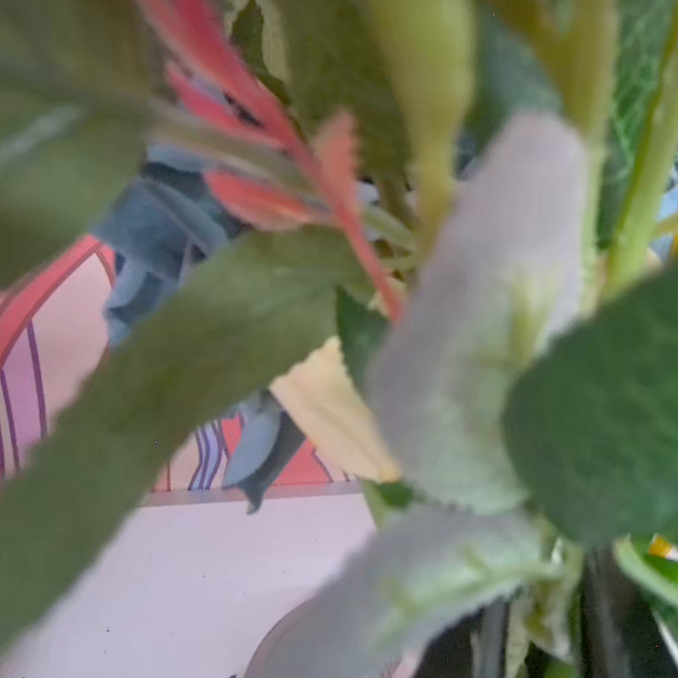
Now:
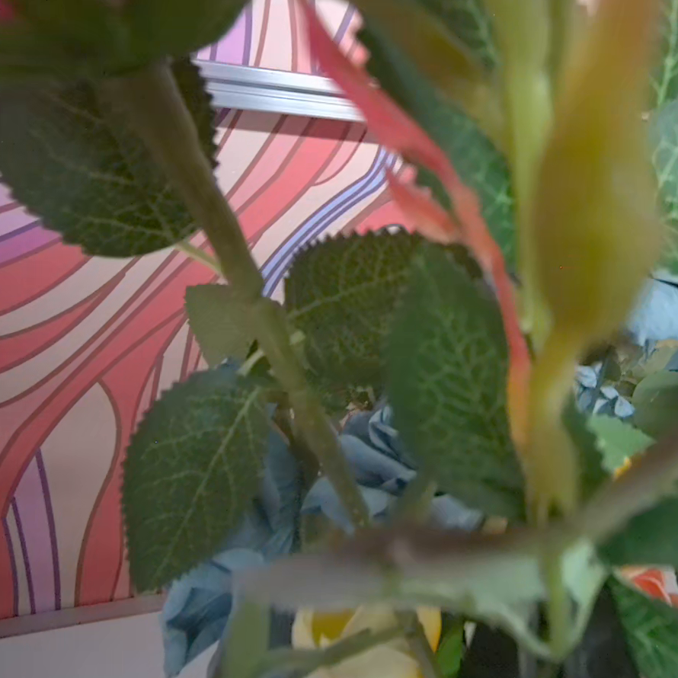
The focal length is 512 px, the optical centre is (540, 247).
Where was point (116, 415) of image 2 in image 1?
[111, 284]
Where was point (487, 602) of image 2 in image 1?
moved
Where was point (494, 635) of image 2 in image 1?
on the gripper
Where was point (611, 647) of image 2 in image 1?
on the gripper
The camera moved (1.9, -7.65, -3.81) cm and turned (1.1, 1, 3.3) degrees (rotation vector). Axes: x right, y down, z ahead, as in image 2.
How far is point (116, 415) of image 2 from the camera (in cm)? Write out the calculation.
In image 1: (111, 284)
Lens distortion: small, but non-square pixels can throw off triangulation
Depth ≈ 44.8 cm
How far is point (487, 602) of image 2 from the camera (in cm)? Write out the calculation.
In image 1: it moved, so can't triangulate
Depth ≈ 7.2 cm
